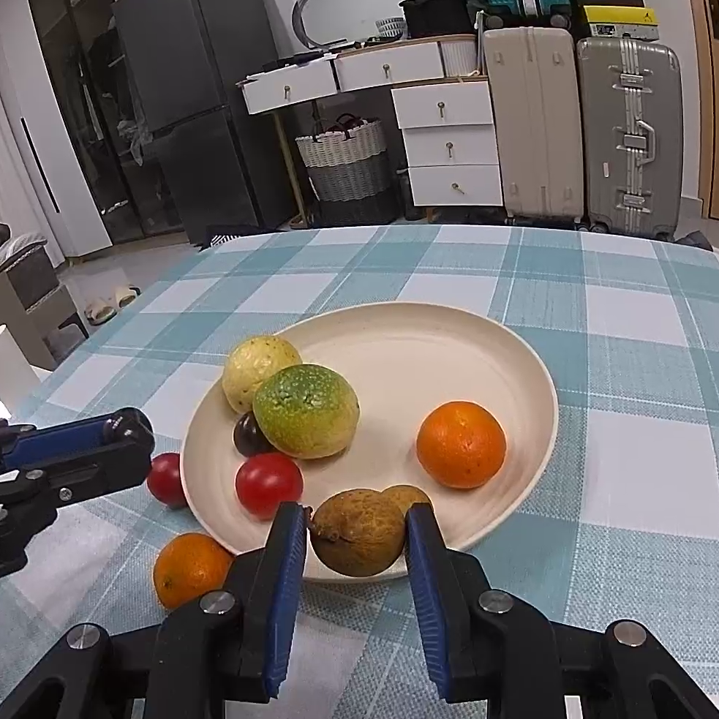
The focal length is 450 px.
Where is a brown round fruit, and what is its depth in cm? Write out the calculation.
Position in the image: (358, 529)
Edge pixels: (357, 489), (357, 576)
Apparent span = 576 - 489 = 87 px
Actual span: about 2.4 cm
Distance from the camera = focal length * actual span / apparent span = 450 * 2.4 / 87 = 12.4 cm
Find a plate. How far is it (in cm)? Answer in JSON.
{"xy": [407, 357], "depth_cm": 28.1}
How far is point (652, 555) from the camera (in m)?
0.16
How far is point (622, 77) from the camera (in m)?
0.88
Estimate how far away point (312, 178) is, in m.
1.64
